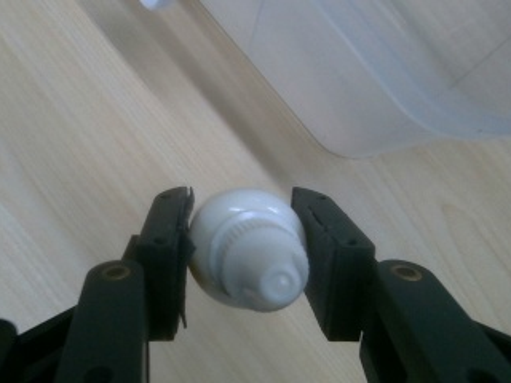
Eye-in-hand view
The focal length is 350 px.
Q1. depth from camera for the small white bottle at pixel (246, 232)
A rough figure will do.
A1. 8 cm

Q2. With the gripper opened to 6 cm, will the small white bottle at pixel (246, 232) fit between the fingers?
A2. Yep

